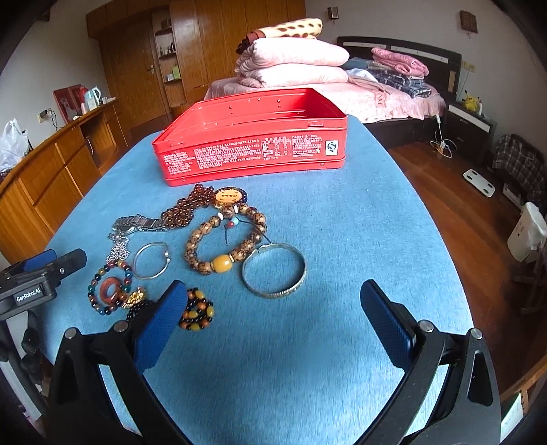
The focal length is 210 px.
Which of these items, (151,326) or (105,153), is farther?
(105,153)

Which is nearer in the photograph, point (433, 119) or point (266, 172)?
point (266, 172)

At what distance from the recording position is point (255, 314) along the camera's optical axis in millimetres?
137

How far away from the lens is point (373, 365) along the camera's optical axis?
10.1cm

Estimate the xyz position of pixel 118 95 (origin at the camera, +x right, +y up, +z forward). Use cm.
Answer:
(-275.0, 227.6, 239.0)

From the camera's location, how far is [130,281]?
0.16 metres

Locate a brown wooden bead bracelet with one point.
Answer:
(225, 239)

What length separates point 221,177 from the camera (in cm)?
25.9

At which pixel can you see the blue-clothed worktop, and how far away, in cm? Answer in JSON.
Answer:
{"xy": [342, 239], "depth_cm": 17.5}

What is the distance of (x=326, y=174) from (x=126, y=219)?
257 mm

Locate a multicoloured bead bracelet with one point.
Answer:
[109,287]

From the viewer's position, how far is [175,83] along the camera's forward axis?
2554 mm

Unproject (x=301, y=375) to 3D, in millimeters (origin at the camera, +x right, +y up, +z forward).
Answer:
(16, -92, 104)

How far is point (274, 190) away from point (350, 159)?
0.418ft

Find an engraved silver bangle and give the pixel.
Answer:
[273, 270]

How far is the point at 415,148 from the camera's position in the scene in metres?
1.39

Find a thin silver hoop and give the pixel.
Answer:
(152,259)

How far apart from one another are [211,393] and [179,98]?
3777 millimetres

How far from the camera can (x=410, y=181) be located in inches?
42.51

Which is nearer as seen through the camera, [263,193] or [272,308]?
[272,308]

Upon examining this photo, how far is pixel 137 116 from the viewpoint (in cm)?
282.4

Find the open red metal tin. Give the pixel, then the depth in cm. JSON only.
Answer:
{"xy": [253, 150], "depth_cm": 23.5}

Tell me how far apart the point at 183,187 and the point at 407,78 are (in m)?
1.75
